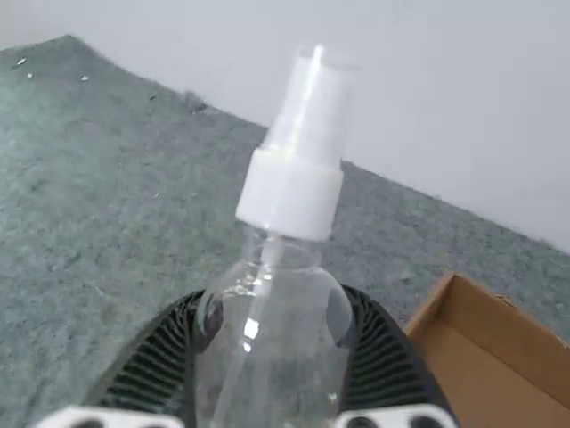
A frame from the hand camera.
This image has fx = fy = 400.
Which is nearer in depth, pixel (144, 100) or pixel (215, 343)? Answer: pixel (215, 343)
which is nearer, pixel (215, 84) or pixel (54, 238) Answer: pixel (54, 238)
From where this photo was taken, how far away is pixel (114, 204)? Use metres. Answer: 0.455
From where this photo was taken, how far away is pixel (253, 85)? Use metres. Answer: 0.583
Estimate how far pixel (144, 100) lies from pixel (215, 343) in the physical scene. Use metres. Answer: 0.589
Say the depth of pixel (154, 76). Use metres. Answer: 0.662
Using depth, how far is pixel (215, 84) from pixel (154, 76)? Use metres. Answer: 0.123
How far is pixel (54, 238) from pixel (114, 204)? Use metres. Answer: 0.069
